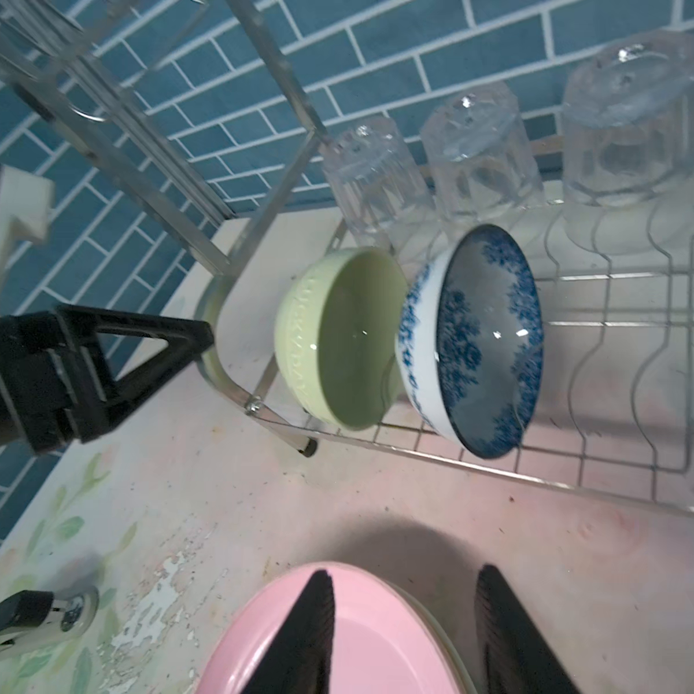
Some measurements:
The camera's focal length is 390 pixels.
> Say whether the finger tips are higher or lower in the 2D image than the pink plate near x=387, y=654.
Higher
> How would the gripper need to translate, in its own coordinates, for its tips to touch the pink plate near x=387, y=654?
0.6 cm left / 16.1 cm down / 7.3 cm forward
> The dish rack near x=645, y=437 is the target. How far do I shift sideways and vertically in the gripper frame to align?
16.0 cm right / 6.5 cm down
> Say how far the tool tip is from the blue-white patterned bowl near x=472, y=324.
19.3 cm
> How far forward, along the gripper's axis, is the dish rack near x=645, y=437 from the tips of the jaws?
14.1 cm
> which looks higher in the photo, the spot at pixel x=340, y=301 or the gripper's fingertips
The spot at pixel x=340, y=301
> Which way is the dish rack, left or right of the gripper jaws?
Right
